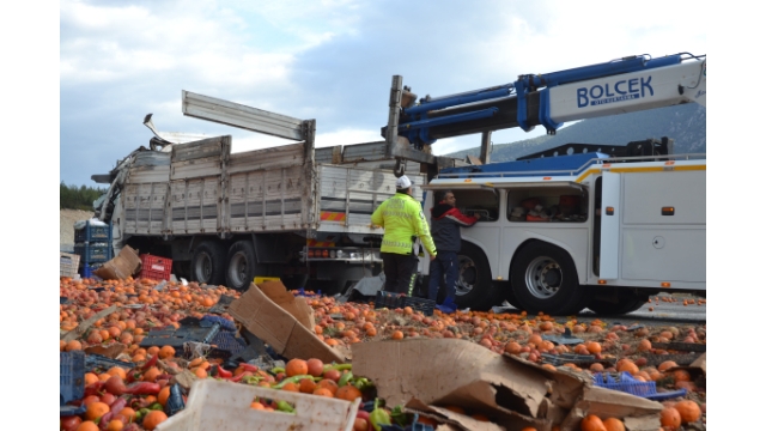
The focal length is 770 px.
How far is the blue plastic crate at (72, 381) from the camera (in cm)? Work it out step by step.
Edges: (72, 351), (72, 402)
Actual size ≈ 28.0 cm
Size in pixels = 402 - 351 = 51 px
Distance = focal length · actual size / size in pixels = 770 · 28.0 / 51 = 422.7 cm
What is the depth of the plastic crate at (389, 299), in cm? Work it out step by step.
Edges: (375, 299), (403, 300)
Actual size ≈ 37.7 cm
Size in pixels = √((403 - 375)² + (300 - 299)²) = 28 px
Distance = focal length · actual size / size in pixels = 770 · 37.7 / 28 = 1036.8 cm
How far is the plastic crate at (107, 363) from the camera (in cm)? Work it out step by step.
Edges: (85, 366), (135, 364)
Actual size ≈ 34.8 cm
Size in pixels = √((135 - 85)² + (366 - 364)²) = 50 px
Distance = focal length · actual size / size in pixels = 770 · 34.8 / 50 = 535.9 cm
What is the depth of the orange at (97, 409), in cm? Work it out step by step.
Edges: (86, 410), (109, 410)
Actual size ≈ 12.2 cm
Size in pixels = 109 - 86 = 23 px
Distance = focal length · actual size / size in pixels = 770 · 12.2 / 23 = 408.4 cm
